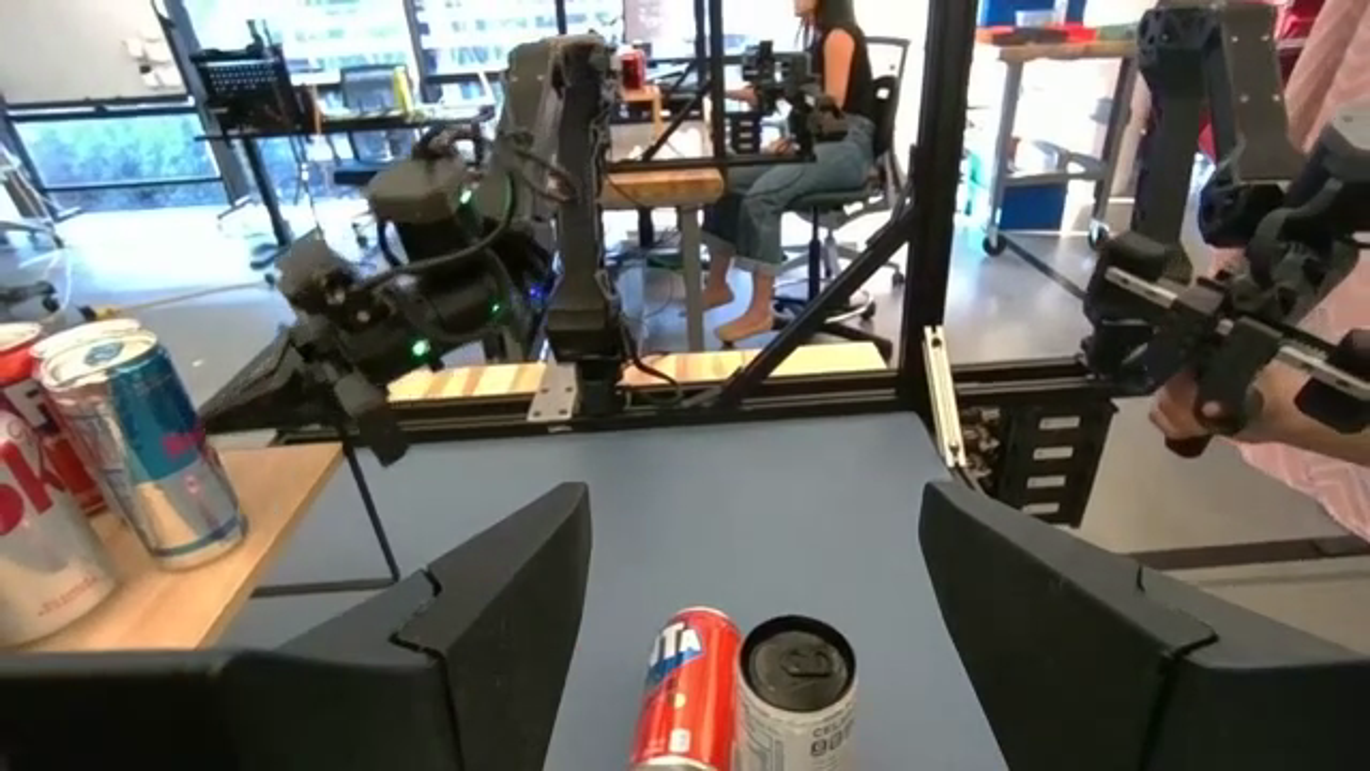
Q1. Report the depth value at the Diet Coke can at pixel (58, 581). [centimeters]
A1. 35.0 cm

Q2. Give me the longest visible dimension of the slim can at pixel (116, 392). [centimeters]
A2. 13.3 cm

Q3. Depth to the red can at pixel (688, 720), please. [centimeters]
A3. 38.5 cm

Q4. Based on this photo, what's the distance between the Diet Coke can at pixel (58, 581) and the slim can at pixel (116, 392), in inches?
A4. 4.0 in

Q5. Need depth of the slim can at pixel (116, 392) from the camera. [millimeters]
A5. 347 mm

